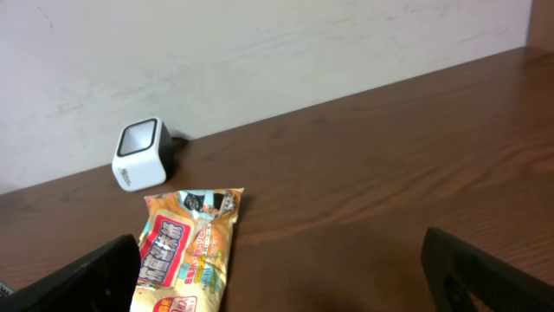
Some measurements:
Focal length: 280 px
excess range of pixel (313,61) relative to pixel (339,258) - 280 millimeters
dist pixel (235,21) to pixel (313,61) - 164 millimeters
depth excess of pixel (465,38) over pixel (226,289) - 270 millimeters
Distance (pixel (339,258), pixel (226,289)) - 116 millimeters
